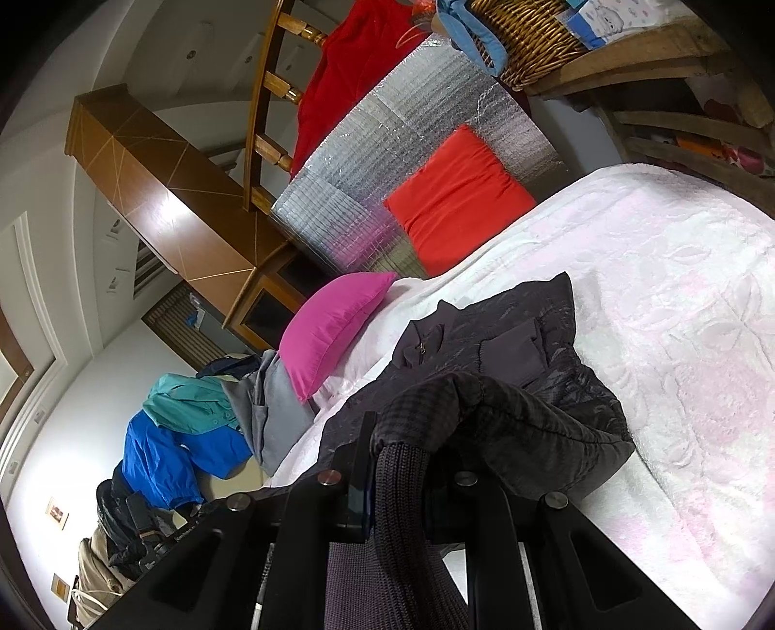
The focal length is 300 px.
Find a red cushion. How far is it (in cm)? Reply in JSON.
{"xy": [461, 200], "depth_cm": 77.0}
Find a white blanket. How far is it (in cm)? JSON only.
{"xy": [644, 300], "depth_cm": 24.8}
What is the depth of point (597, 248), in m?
0.36
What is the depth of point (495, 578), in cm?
4.5
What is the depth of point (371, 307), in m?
0.71
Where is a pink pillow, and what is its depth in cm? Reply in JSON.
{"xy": [329, 320], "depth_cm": 70.9}
